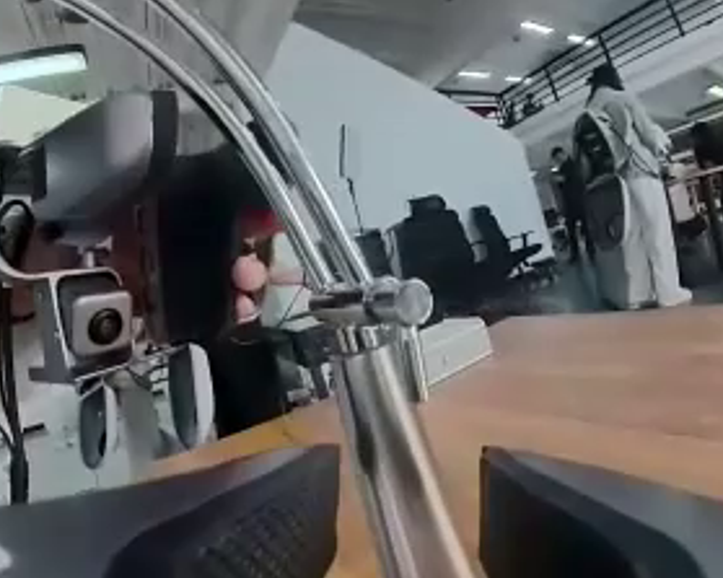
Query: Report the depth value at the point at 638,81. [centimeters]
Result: 457.1
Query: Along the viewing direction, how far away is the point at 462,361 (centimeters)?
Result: 82.8
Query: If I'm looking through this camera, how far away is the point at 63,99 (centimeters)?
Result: 259.3
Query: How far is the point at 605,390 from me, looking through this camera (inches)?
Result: 20.9
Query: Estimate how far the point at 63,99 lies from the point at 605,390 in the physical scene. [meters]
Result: 3.866
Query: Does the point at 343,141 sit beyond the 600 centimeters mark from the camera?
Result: nope
